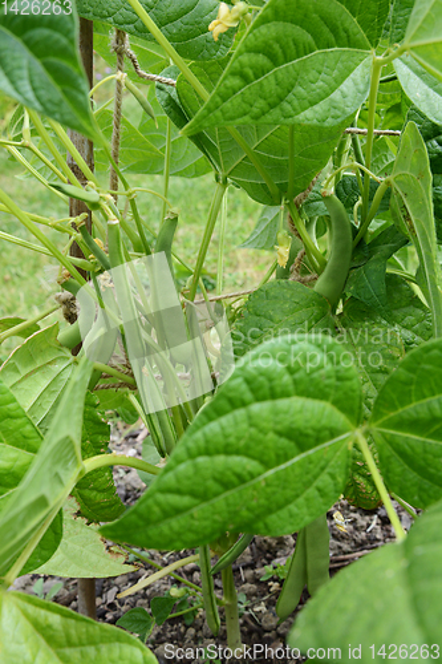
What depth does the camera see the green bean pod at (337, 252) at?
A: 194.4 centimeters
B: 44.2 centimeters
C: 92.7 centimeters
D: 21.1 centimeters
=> B
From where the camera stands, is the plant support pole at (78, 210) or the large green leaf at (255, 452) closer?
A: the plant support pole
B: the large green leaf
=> B
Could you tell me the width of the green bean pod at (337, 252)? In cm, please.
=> 1.3 centimeters
